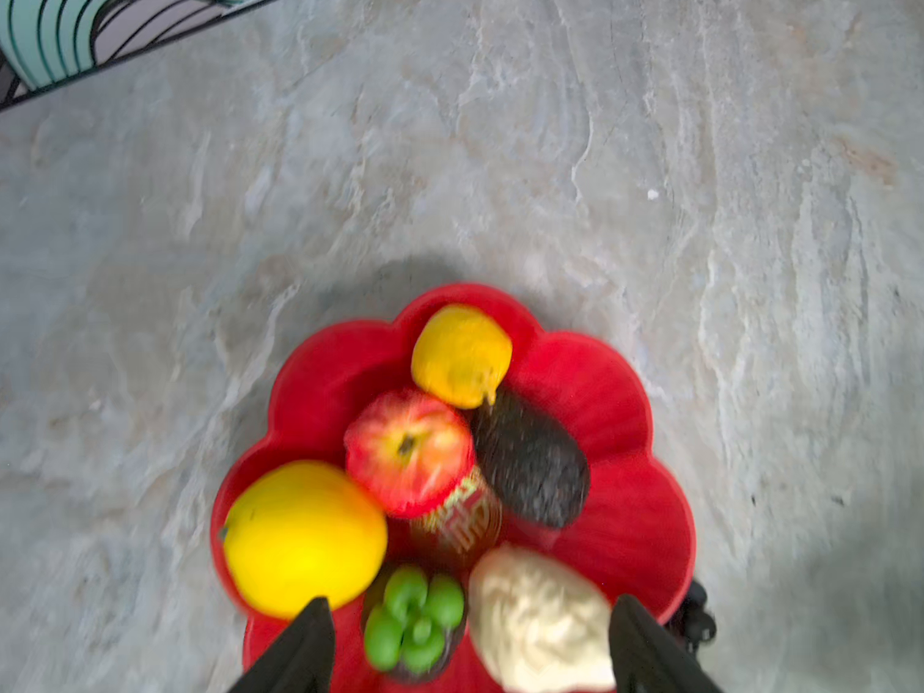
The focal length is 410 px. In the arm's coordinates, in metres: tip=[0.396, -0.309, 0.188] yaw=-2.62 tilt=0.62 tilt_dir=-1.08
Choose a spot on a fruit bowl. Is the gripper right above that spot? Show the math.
Fruit bowl: at (610, 407)
Where the gripper would land: (461, 505)
Error right in the image ≈ 0.089 m
Error up in the image ≈ 0.056 m
Image right, in the arm's axes = (cos(yaw), sin(yaw)) = (cos(-2.62), sin(-2.62)) = (-0.867, -0.498)
Image up, in the arm's axes = (-sin(yaw), cos(yaw)) = (0.498, -0.867)
Move = error right × image right + error up × image up = 0.089 × (-0.867, -0.498) + 0.056 × (0.498, -0.867) = (-0.049, -0.093) m
Goal = tip + move = (0.396, -0.309) + (-0.049, -0.093) = (0.347, -0.402) m
Length of the move = √((-0.049)² + (-0.093)²) = 0.105 m
Lined up (within 0.02 m)? 0.105 ≥ 0.02, so no
